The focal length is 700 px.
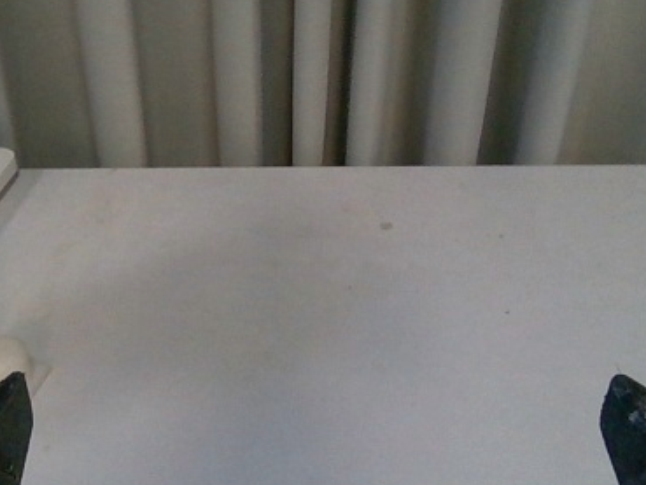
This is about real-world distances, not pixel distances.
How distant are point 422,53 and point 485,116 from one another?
7.7cm

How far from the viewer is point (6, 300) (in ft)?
1.295

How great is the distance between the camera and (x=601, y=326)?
40.0cm

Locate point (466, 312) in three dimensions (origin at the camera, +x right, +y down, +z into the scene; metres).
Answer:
(0.080, 0.040, 0.406)

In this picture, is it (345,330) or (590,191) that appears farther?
(590,191)

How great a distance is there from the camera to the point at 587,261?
460 mm

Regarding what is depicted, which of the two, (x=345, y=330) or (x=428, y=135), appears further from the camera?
(x=428, y=135)

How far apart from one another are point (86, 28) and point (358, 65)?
0.212m

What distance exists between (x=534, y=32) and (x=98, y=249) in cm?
36.0

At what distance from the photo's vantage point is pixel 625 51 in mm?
563

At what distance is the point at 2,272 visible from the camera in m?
0.420

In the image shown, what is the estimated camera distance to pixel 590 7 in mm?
515

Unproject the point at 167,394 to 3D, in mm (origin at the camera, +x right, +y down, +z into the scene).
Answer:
(-76, 74, 335)

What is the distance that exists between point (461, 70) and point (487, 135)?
79 millimetres

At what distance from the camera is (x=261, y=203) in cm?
51.5

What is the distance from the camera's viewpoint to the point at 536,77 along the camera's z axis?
0.552 metres

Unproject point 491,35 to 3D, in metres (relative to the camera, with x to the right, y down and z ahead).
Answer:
(0.122, -0.151, 0.524)

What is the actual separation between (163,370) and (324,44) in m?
0.289

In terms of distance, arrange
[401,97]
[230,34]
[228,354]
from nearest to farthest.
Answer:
[228,354] < [230,34] < [401,97]

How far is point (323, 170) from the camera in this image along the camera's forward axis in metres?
0.570

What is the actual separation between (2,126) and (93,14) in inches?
4.87

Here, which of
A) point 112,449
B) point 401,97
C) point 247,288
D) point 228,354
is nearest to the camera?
point 112,449

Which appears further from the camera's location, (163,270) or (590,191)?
(590,191)
